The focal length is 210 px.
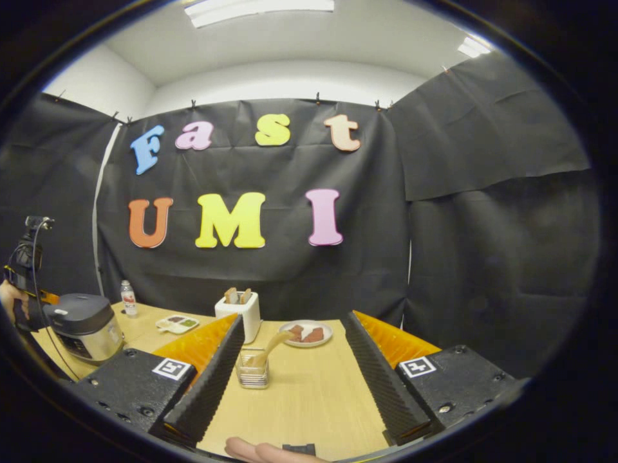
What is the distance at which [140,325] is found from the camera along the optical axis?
0.563m

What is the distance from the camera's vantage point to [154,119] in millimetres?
952

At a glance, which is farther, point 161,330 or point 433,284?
point 433,284

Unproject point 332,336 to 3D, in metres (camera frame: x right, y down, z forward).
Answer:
(0.099, 0.460, 0.699)

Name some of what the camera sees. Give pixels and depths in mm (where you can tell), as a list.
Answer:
- rice cooker [83, 325]
- wooden spoon [276, 340]: 396 mm
- wire chopstick holder [252, 370]

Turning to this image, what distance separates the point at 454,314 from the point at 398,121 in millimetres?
1275

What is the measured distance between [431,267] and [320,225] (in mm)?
606

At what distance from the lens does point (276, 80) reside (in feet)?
3.847

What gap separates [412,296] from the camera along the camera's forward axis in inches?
37.38

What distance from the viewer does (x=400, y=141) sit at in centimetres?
107.6

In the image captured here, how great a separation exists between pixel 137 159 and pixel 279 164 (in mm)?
965

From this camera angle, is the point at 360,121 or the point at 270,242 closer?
the point at 270,242

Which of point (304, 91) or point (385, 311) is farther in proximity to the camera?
point (304, 91)

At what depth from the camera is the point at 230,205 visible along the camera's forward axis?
998 mm

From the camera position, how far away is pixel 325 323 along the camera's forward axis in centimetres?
83.9

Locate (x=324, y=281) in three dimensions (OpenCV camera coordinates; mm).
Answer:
(76, 275, 978)

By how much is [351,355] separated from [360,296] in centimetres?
45.6

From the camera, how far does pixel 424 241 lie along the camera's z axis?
0.919 m
